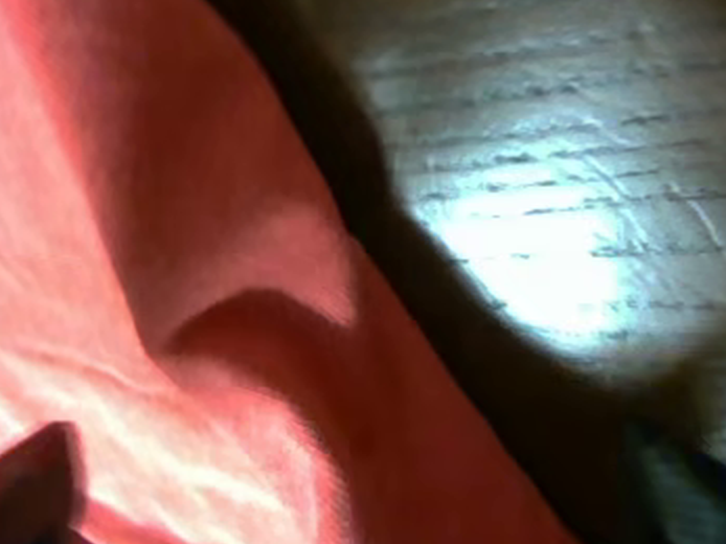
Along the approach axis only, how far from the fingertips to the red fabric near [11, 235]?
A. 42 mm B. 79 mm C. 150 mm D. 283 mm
A. 42 mm
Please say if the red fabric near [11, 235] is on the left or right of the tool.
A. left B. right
A. left
